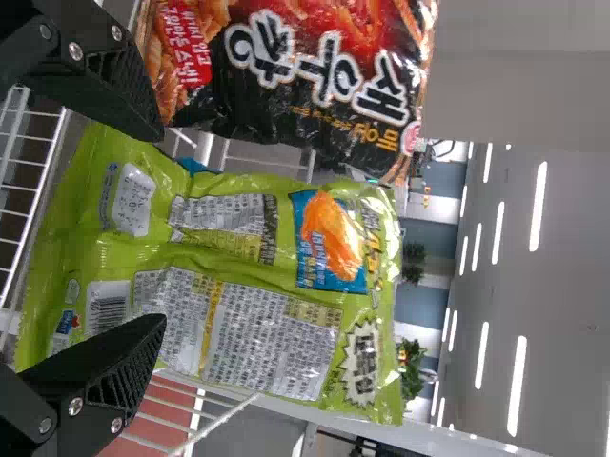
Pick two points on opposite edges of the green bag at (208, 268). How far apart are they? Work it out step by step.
Real size ≈ 22.3 cm
Endpoints: (34, 243), (394, 296)
Apparent size = √((394 − 34)² + (296 − 243)²) = 364 px
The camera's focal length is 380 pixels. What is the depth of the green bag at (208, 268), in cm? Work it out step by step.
Distance from the camera = focal length × real size / apparent size = 380 × 22.3 / 364 = 23.3 cm
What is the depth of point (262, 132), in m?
0.254
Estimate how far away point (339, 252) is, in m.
0.237
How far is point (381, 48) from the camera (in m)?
0.248
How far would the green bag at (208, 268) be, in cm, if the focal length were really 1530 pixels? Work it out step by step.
Distance from the camera = focal length × real size / apparent size = 1530 × 22.3 / 364 = 93.7 cm
